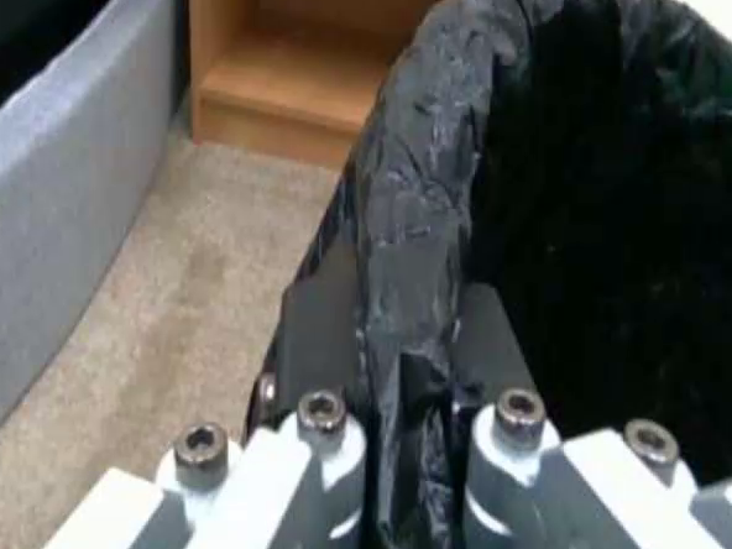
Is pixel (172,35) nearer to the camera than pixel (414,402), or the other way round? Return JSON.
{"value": "pixel (414,402)"}
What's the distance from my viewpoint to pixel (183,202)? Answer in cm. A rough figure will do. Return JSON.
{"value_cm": 77}
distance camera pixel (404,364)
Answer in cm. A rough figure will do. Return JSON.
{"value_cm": 10}
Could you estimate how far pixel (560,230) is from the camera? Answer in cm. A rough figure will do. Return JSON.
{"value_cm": 21}
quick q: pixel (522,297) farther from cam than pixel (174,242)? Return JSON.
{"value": false}
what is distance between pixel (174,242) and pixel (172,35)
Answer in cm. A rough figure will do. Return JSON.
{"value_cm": 24}
